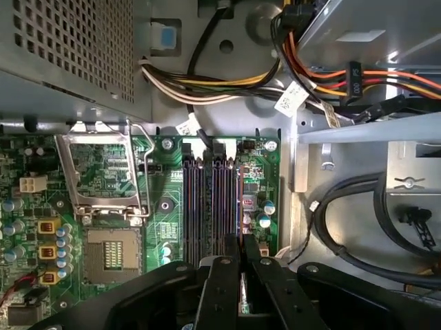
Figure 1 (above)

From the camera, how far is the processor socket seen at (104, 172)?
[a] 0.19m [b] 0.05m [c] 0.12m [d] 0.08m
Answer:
a
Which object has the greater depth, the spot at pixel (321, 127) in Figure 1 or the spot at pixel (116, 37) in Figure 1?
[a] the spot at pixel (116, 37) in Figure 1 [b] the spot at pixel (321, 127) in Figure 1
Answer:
b
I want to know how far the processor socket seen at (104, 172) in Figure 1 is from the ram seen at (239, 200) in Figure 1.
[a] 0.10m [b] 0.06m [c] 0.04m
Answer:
a
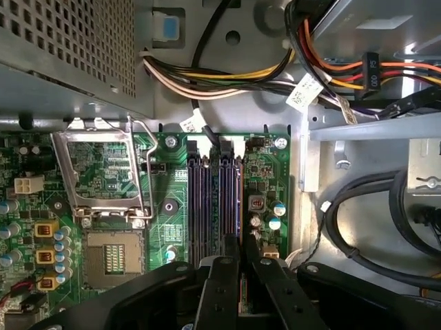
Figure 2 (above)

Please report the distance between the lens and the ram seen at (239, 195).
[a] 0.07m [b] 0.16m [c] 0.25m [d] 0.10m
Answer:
b
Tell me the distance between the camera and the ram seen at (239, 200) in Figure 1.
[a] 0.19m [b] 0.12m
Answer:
a
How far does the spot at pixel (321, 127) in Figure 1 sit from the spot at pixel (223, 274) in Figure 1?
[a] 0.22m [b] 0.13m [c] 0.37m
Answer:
b
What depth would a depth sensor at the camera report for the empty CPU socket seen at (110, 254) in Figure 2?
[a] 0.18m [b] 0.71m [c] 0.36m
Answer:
a
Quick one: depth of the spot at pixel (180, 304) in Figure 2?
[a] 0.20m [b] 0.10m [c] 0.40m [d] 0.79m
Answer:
b
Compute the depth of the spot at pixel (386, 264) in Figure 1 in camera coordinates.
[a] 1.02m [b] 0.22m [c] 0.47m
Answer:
b
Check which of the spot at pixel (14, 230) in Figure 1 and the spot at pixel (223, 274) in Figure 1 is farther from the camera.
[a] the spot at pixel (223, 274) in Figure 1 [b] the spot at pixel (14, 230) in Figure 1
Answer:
b
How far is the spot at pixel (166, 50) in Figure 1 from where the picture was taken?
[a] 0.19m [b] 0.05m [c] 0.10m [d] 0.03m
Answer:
a
